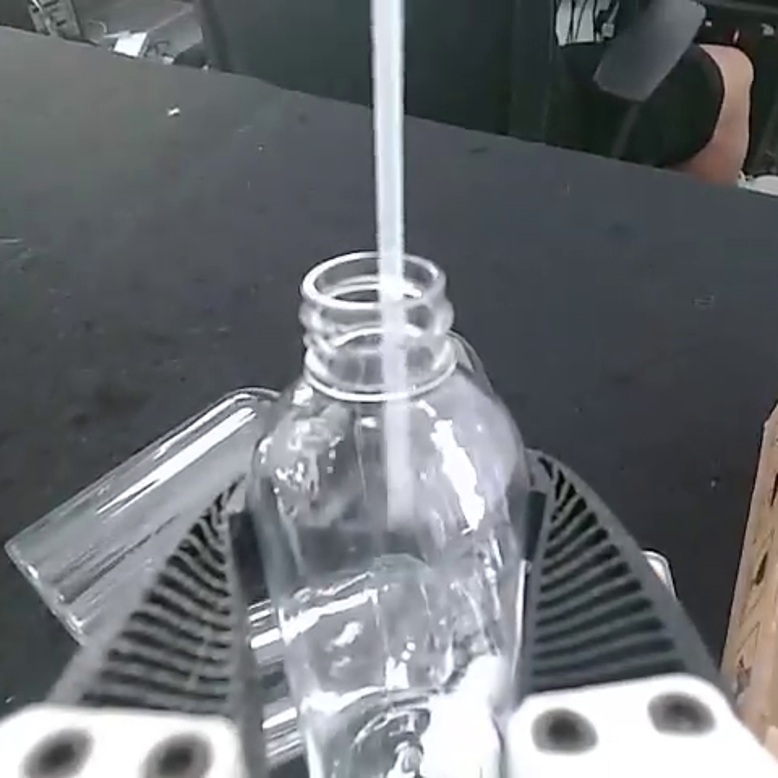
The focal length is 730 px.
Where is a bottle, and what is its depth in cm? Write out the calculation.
Pixel: (397, 592)
Opposite edges: (255, 515), (522, 515)
Apparent span = 522 − 255 = 267 px
Real span ≈ 4.3 cm
Depth = focal length × real span / apparent span = 730 × 4.3 / 267 = 11.8 cm
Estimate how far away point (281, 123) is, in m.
0.499
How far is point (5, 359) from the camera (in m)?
0.347
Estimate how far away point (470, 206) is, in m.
0.425
